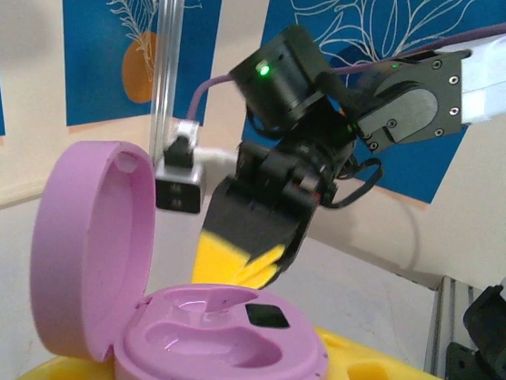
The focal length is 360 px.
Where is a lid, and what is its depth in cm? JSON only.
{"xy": [79, 303], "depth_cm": 5.3}
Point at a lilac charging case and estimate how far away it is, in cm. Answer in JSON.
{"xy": [234, 344], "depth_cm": 7.0}
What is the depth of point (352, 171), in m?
0.317
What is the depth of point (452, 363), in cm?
47.2
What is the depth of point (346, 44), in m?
0.664
